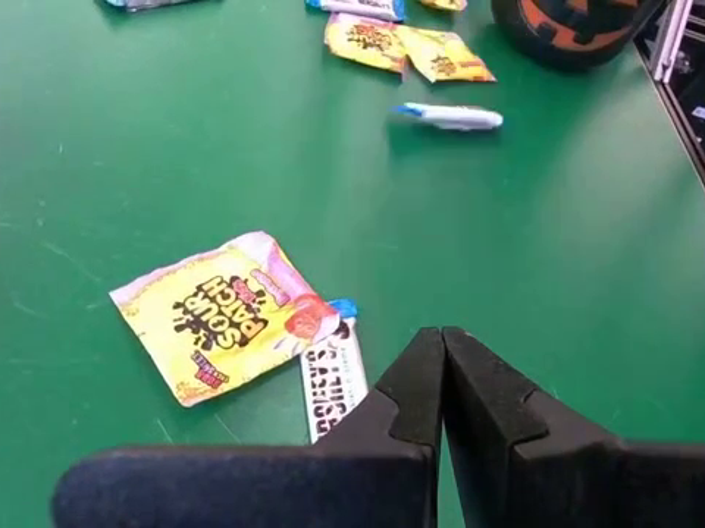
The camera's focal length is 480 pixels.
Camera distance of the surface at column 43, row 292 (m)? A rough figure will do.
0.23 m
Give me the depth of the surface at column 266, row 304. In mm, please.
233 mm
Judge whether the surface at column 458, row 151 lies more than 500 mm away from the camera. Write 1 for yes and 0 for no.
0
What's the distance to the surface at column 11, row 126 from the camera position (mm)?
281 mm
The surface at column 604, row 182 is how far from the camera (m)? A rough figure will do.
0.36 m
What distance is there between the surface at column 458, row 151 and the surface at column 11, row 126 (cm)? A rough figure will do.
28 cm
